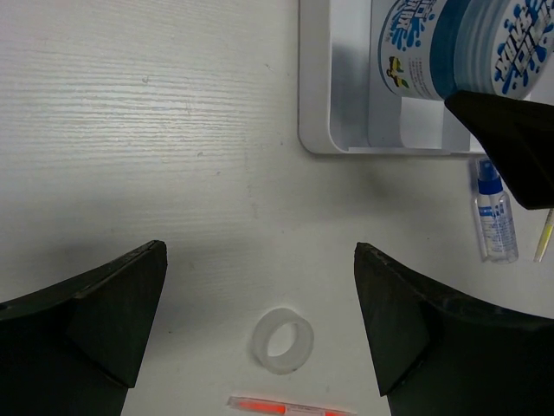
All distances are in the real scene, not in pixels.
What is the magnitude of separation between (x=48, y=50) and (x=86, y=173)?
0.07 meters

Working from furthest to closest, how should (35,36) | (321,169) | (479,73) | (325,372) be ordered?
1. (325,372)
2. (321,169)
3. (35,36)
4. (479,73)

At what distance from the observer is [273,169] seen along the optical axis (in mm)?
276

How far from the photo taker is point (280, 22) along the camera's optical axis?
0.862ft

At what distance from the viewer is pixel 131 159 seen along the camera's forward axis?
22.8 centimetres

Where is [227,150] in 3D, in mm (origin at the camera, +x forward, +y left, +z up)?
(257, 33, 46)

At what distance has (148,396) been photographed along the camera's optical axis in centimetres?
25.2

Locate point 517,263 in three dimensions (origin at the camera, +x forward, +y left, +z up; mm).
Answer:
(452, -332, -69)

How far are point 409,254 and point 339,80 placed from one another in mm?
193

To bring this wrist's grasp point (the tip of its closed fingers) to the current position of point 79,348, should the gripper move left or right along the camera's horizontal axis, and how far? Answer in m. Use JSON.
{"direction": "left", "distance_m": 0.042}

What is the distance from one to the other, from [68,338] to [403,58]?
0.687 ft

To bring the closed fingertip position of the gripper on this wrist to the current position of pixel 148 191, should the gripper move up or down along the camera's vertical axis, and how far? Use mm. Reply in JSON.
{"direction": "up", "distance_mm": 30}

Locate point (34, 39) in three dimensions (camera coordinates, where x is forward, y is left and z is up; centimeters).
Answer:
(19.7, 13.9, 10.1)

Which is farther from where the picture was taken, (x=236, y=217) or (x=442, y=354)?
(x=236, y=217)

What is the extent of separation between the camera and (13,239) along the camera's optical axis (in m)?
0.20

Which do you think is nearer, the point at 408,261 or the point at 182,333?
the point at 182,333

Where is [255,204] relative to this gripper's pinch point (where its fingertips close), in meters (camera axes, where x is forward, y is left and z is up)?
(0.123, 0.006, 0.022)

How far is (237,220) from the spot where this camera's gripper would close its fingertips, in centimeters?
12.0

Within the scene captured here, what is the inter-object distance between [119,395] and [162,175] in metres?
0.16

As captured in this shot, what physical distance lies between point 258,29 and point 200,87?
0.213ft

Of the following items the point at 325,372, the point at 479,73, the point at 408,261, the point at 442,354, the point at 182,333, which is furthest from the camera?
the point at 408,261

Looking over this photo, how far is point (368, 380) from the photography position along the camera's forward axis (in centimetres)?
35.4

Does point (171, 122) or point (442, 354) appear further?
point (171, 122)

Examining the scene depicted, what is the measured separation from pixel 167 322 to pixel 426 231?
10.89 inches

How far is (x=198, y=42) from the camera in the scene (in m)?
0.24

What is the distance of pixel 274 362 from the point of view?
0.30 m

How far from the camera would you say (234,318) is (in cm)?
27.6
